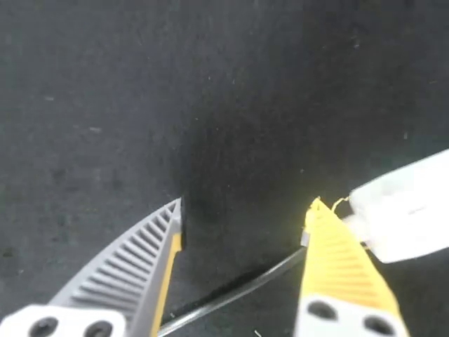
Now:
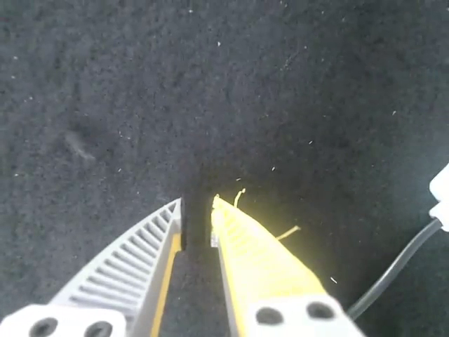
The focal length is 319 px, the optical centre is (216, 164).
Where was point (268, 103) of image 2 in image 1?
[166, 182]
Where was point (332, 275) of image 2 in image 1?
[258, 330]
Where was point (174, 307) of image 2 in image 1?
out of view
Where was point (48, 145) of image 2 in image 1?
out of view
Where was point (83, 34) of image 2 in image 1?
out of view
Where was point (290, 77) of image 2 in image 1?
[185, 151]
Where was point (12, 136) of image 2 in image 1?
out of view
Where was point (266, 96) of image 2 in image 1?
[162, 175]
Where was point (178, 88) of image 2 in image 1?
[65, 183]
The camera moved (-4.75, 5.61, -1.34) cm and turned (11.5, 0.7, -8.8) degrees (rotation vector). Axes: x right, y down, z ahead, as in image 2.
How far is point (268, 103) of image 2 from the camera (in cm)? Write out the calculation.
Same point in image 1: (166, 182)
Lens distortion: small
With the camera's turn undone = (166, 182) rotated by (-11.5, -0.7, 8.8) degrees = (153, 239)
Parallax in y = 239 - 103 = 136 px
Pixels from centre = 239 - 164 = 75 px
Depth = (focal length * move down - pixels from centre * move ahead) / parallax = (319 * 5.61 - 75 * (-1.34)) / 136 = (1789.59 - (-100.5)) / 136 = 1890.09 / 136 = 13.9 cm
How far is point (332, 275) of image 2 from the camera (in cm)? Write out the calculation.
Same point in image 1: (258, 330)
Lens distortion: small
With the camera's turn undone = (258, 330) rotated by (-11.5, -0.7, 8.8) degrees = (225, 427)
Parallax in y = 427 - 275 = 152 px
Pixels from centre = 427 - 164 = 263 px
Depth = (focal length * move down - pixels from centre * move ahead) / parallax = (319 * 5.61 - 263 * (-1.34)) / 152 = (1789.59 - (-352.42)) / 152 = 2142.01 / 152 = 14.1 cm
